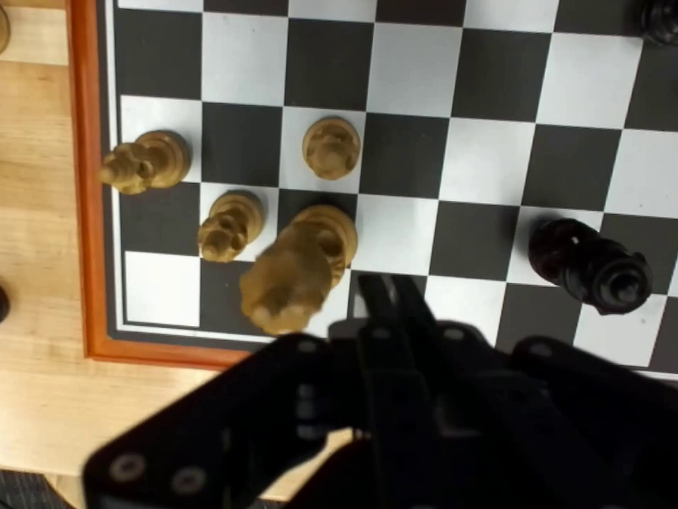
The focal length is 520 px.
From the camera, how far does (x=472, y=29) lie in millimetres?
237

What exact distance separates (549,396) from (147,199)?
212 millimetres

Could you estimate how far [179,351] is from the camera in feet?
0.946

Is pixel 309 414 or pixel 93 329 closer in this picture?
pixel 309 414

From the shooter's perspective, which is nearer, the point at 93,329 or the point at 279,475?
the point at 279,475

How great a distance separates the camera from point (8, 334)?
300mm

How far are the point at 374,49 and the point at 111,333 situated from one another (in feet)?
0.658

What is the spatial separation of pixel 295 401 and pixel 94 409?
0.252 metres

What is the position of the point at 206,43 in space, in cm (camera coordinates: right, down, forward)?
(-6.2, -9.9, 23.8)

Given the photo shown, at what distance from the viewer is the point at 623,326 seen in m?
0.276

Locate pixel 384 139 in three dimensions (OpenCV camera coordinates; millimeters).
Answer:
(21, -55, 250)

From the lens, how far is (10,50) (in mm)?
254

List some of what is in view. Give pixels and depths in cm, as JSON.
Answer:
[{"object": "chess board", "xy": [87, 212], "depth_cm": 26.8}, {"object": "table", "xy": [5, 410], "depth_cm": 31.6}]

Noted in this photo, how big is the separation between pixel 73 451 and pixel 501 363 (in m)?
0.311

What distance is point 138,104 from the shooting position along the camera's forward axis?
9.66 inches

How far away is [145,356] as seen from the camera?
289 mm

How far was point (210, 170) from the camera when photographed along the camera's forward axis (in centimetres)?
25.4

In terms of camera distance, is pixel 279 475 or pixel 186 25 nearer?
pixel 279 475
